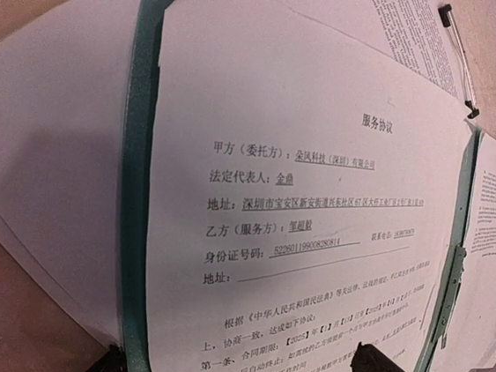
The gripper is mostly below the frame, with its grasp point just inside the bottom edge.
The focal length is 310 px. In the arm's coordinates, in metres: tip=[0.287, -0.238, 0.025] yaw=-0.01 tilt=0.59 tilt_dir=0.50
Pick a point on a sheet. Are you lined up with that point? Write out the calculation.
Sheet: at (307, 159)
Going straight down, the gripper lands at: (209, 335)
Error right in the image ≈ 0.047 m
Error up in the image ≈ 0.064 m
Image right, in the arm's axes = (cos(yaw), sin(yaw)) = (cos(-0.01), sin(-0.01)) = (1.000, -0.010)
Image up, in the arm's axes = (-sin(yaw), cos(yaw)) = (0.010, 1.000)
Move = error right * image right + error up * image up = 0.047 * (1.000, -0.010) + 0.064 * (0.010, 1.000) = (0.048, 0.064) m
New position = tip + move = (0.287, -0.238) + (0.048, 0.064) = (0.335, -0.174) m
Length of the move = sqrt(0.048^2 + 0.064^2) = 0.080 m
Lined up (within 0.02 m)? 0.080 >= 0.02, so no
